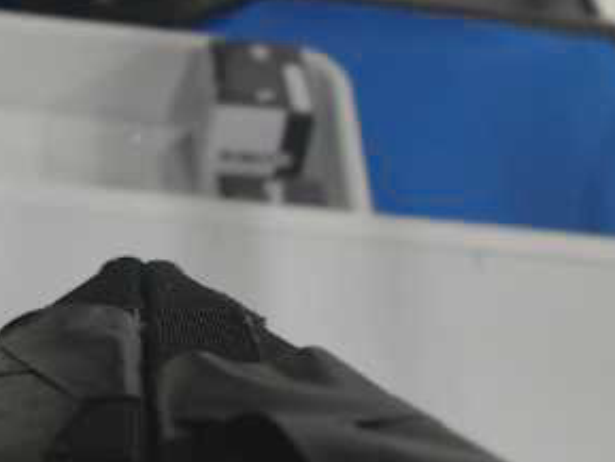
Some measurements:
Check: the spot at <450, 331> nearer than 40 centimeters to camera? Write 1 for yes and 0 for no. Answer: 0
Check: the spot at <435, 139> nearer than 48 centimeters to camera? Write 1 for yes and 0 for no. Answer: 0
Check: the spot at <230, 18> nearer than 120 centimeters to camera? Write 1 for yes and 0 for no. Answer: 1
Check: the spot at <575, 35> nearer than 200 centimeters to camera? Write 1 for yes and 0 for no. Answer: 1
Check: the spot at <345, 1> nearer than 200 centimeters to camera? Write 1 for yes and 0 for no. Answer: 1
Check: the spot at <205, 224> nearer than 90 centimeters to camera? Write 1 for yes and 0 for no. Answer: 1
